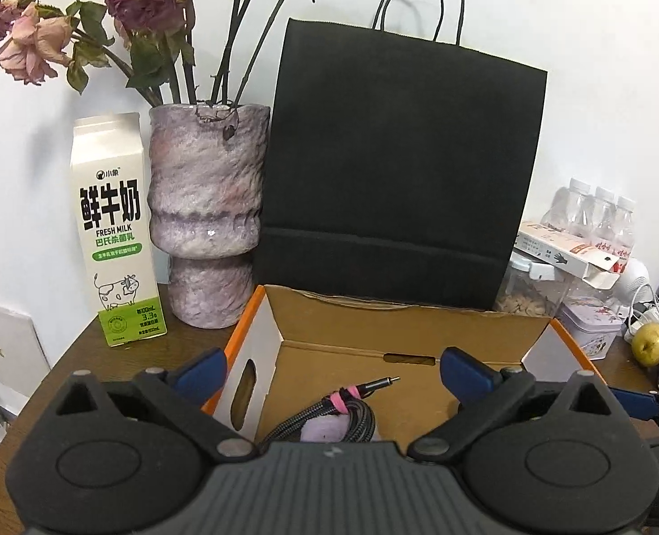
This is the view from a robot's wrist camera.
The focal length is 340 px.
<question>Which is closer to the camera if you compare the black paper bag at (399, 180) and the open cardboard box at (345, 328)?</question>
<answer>black paper bag</answer>
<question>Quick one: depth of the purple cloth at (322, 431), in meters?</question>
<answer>0.212</answer>
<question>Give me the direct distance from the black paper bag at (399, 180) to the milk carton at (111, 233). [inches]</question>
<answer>10.6</answer>
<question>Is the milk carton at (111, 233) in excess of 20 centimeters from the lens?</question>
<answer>yep</answer>
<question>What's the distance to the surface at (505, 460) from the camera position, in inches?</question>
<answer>2.0</answer>
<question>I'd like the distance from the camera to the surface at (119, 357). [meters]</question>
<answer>0.290</answer>
